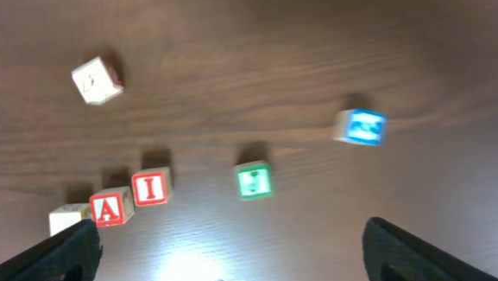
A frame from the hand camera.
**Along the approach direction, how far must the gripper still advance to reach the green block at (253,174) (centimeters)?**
Around 15.6cm forward.

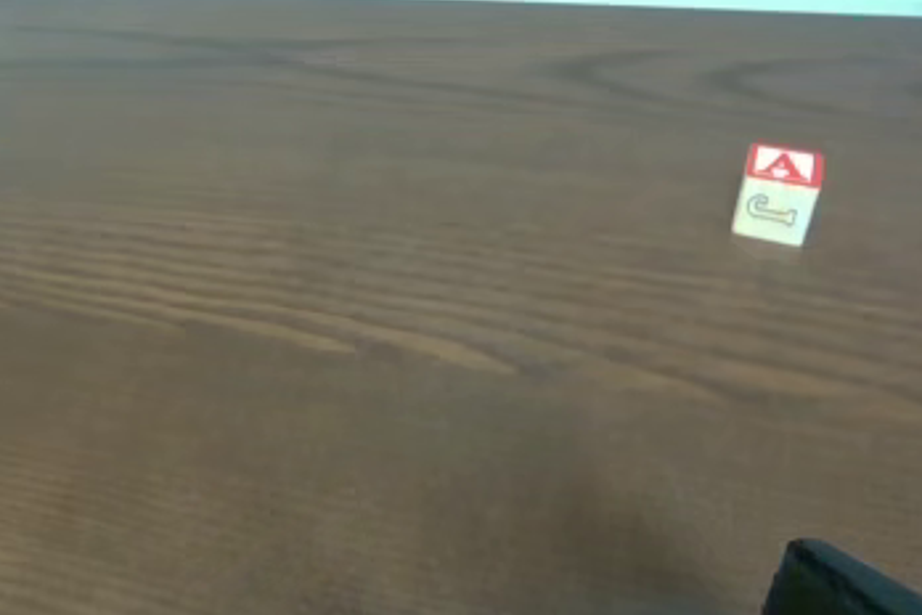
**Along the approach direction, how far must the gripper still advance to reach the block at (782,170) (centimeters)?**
Around 27.4cm forward.

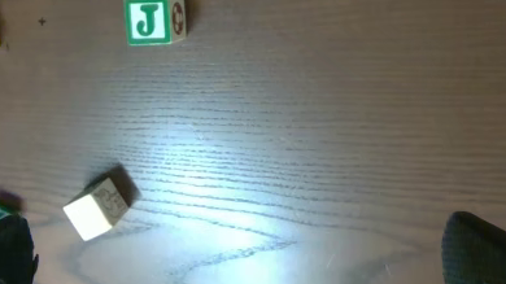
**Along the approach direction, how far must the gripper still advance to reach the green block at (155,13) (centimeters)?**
Around 18.4cm forward.

